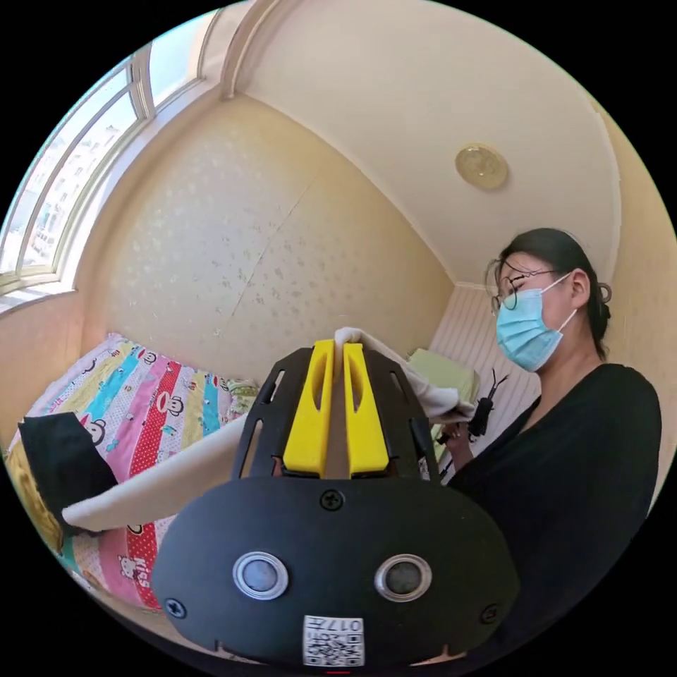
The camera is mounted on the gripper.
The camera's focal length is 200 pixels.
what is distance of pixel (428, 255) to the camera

around 203.2 cm

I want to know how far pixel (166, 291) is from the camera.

around 105.7 cm

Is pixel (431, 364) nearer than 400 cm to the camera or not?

yes

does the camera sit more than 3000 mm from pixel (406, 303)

no

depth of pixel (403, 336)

around 226.0 cm

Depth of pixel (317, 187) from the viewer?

around 130.8 cm

